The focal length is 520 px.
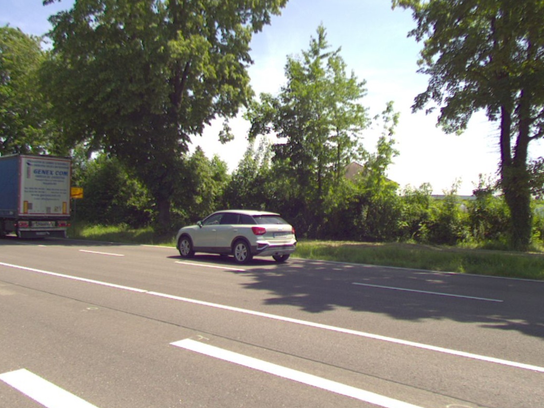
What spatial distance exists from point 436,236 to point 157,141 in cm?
1474

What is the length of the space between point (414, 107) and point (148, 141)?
14099 millimetres

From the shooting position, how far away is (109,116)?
26773mm

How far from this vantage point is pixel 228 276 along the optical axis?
1166 centimetres

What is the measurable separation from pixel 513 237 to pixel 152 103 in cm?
1687

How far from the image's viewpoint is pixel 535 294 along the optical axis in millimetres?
9416

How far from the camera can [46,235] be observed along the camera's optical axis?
81.3 ft

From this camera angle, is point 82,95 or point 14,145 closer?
point 82,95

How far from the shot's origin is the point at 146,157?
2730 cm

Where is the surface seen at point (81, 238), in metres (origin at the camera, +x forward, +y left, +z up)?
(28.72, 10.47, -1.82)

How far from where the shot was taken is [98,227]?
35.1 meters

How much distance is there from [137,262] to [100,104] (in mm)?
11510

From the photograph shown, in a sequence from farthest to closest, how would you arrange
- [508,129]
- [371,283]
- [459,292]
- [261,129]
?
[261,129] > [508,129] > [371,283] > [459,292]

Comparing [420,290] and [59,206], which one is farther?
[59,206]

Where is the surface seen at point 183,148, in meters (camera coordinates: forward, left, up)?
(26.99, 4.57, 2.79)

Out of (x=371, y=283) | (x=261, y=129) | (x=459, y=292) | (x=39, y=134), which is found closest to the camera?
(x=459, y=292)

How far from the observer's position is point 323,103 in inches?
1065

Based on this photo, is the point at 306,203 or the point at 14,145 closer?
the point at 306,203

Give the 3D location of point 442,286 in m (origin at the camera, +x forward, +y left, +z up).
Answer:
(10.60, -3.49, -1.63)

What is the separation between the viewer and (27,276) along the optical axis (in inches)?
454

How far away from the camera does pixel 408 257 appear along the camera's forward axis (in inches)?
678

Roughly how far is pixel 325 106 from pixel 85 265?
15258mm

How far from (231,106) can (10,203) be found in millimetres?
11665
